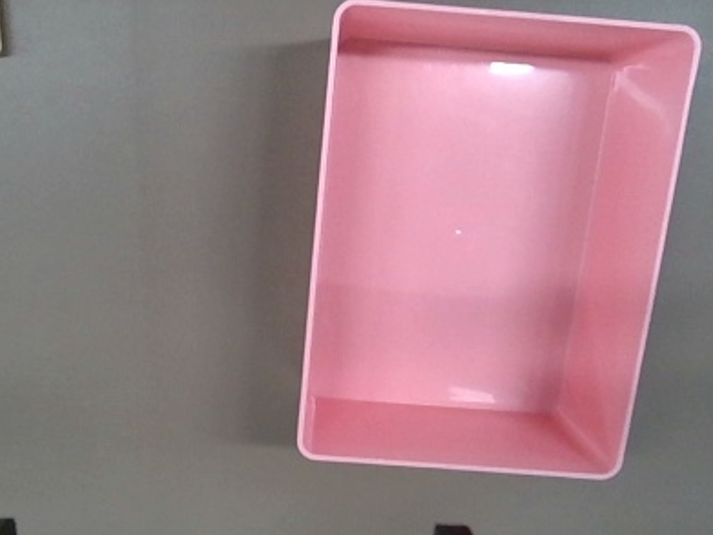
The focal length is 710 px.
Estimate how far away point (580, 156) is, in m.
0.57
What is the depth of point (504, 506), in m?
0.63
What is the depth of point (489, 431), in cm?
57.5
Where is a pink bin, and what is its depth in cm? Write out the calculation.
Pixel: (502, 148)
Opposite edges: (315, 226), (659, 257)
Apparent size = √((659 - 315)² + (257 - 226)²) = 345 px
Physical size ≈ 25.4 cm
Depth = focal length · physical size / apparent size = 710 · 25.4 / 345 = 52.3 cm
